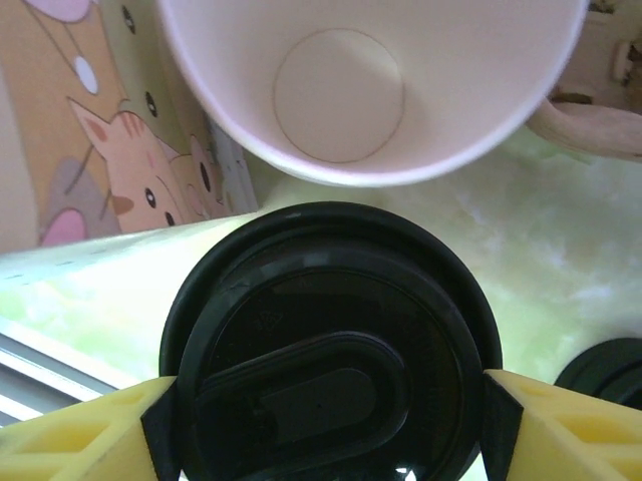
Q: If the two objects switched spots, which would shift right in the camera's view, the black lid near (x=607, y=372) or the takeout coffee near (x=331, y=332)?
A: the takeout coffee
Q: If a tool must reach the black lid near (x=607, y=372) from the side not facing the takeout coffee near (x=331, y=332), is that left or right, from the camera's view?
A: right
